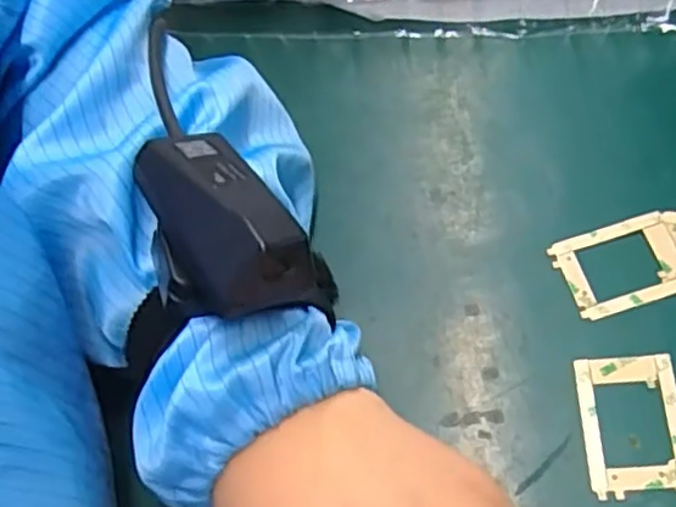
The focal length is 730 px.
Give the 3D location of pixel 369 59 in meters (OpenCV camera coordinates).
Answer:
(0.018, -0.107, 0.401)

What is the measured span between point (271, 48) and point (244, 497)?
0.848 ft

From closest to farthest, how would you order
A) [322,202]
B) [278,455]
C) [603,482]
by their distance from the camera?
[278,455], [603,482], [322,202]

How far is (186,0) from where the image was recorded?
1.353 ft

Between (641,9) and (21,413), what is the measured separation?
0.34 meters

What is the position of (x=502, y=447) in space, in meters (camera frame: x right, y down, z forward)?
(0.066, 0.077, 0.289)

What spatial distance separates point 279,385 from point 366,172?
151 millimetres

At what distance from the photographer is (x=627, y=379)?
0.949 feet

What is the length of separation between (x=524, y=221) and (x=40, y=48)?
210mm

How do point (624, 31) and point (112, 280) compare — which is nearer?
point (112, 280)

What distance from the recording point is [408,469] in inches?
9.29

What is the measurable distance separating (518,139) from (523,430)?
14.2cm

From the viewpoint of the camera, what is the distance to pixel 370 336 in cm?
32.1

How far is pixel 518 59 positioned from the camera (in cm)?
37.9

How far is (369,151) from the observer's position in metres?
0.37

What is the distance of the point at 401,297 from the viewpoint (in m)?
0.33

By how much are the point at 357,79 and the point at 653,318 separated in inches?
7.88

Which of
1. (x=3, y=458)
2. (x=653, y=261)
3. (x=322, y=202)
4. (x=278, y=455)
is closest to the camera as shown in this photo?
(x=3, y=458)

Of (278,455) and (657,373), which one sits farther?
(657,373)

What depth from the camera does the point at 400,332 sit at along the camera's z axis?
0.32 meters

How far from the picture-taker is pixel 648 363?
0.954 feet

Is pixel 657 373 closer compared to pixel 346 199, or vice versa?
pixel 657 373

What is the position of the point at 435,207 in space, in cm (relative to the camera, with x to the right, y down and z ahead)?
(4.7, -2.2, 34.3)
